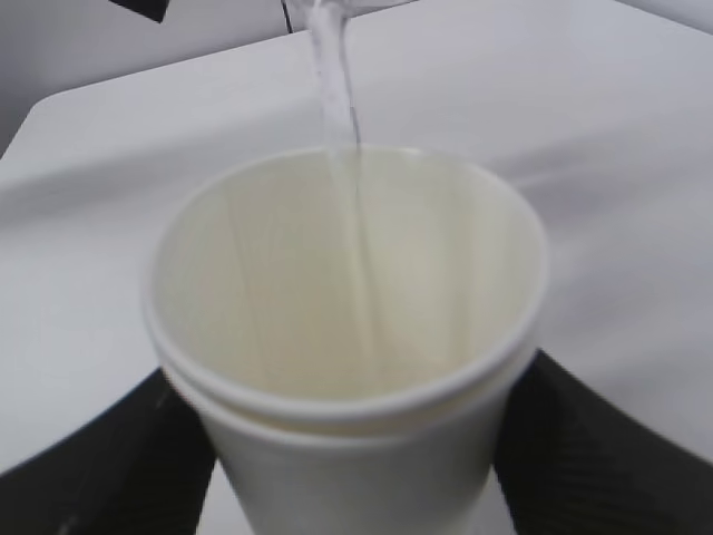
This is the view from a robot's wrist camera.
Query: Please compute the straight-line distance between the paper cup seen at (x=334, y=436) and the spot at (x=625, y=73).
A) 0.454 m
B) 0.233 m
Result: A
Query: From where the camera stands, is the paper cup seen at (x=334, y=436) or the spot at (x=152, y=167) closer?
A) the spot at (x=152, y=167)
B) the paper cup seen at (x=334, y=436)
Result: B
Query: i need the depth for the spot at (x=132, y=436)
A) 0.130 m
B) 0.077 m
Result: B
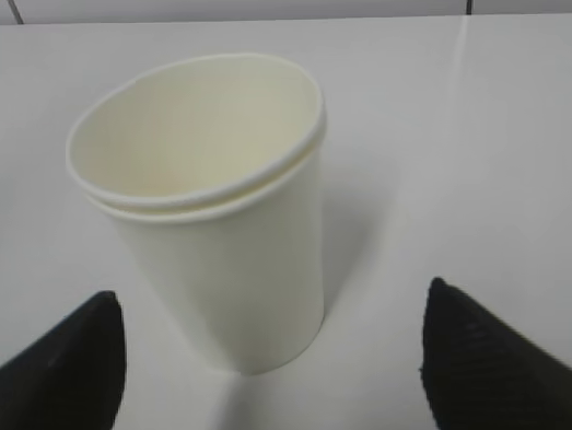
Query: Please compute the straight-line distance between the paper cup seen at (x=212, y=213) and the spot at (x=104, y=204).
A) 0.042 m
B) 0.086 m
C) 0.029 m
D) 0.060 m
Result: C
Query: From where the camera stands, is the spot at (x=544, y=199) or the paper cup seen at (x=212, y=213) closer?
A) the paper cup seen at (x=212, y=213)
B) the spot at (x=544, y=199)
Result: A
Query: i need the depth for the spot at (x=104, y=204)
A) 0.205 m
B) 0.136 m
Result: B
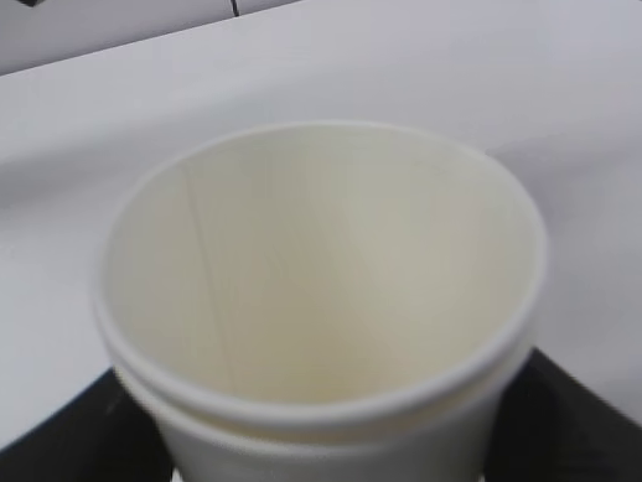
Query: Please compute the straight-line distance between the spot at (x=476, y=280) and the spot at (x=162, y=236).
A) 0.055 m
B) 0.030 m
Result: A
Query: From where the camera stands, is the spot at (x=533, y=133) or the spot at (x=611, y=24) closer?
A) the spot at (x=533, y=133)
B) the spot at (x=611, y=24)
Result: A
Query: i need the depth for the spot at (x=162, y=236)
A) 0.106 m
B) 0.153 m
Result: A
